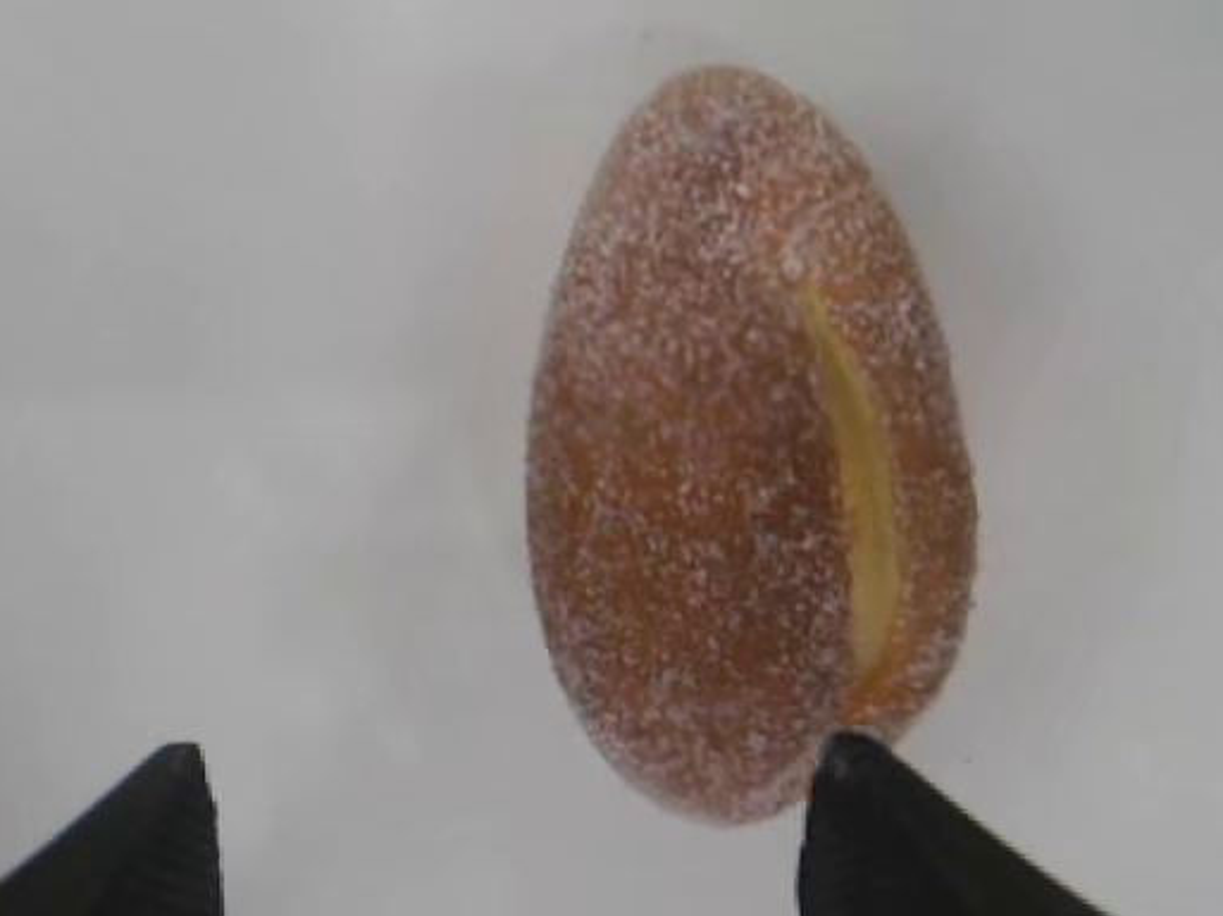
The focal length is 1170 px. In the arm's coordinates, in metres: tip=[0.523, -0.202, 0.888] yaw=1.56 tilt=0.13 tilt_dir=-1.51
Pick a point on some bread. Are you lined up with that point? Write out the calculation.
Bread: pixel (749, 442)
Going straight down, the gripper lands at: (539, 584)
Error right in the image: about 0.027 m
Error up in the image: about 0.023 m
Image right, in the arm's axes = (cos(yaw), sin(yaw)) = (cos(1.56), sin(1.56)) = (0.011, 1.000)
Image up, in the arm's axes = (-sin(yaw), cos(yaw)) = (-1.000, 0.011)
Move = error right * image right + error up * image up = 0.027 * (0.011, 1.000) + 0.023 * (-1.000, 0.011) = (-0.023, 0.027) m
New position = tip + move = (0.523, -0.202) + (-0.023, 0.027) = (0.500, -0.175) m
Length of the move = sqrt((-0.023)^2 + 0.027^2) = 0.035 m
Lined up (within 0.02 m)? 0.035 >= 0.02, so no
